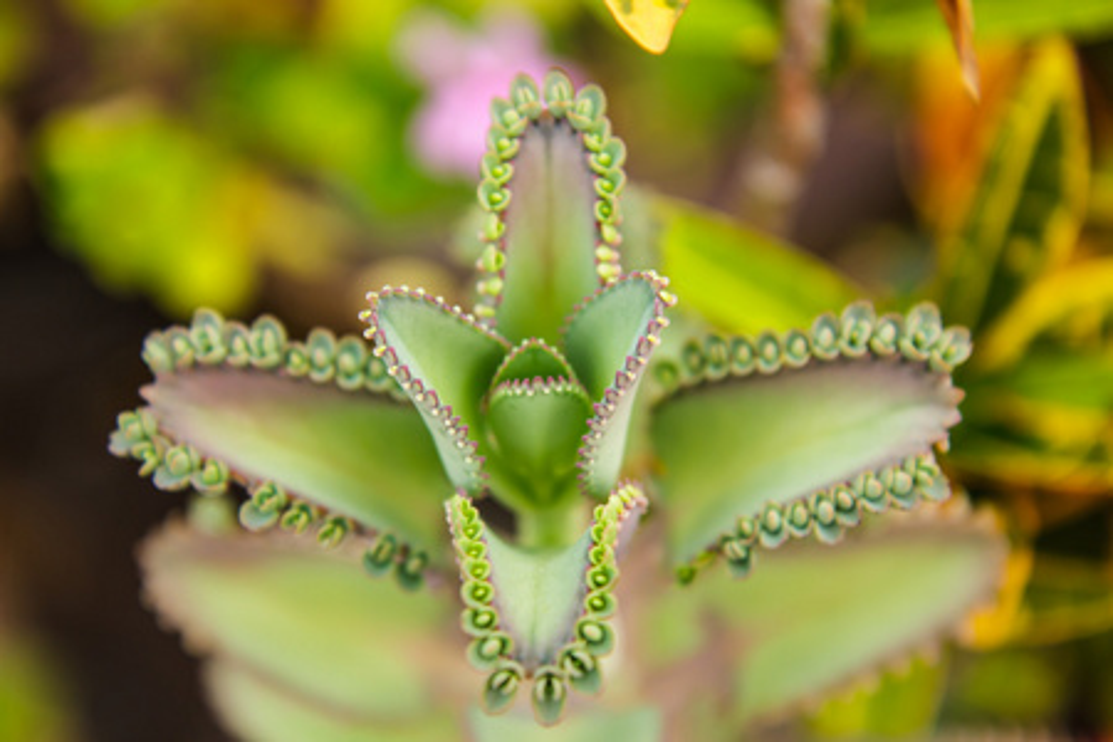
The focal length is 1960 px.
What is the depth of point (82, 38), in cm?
63.3
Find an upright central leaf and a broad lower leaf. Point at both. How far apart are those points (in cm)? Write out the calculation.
Upright central leaf: at (547, 233), depth ≈ 31.7 cm
Broad lower leaf: at (285, 426), depth ≈ 32.2 cm
Difference in the image plane ≈ 5.3 cm
Depth difference = 32.2 - 31.7 = 0.5 cm
Total distance = sqrt(difference in the image plane^2 + depth difference^2) = sqrt(5.3^2 + 0.5^2) = 5.3 cm
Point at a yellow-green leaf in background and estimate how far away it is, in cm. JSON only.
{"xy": [1020, 194], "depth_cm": 42.9}
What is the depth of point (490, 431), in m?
0.317
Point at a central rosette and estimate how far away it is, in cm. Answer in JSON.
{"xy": [535, 389], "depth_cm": 30.2}
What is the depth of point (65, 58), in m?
0.633
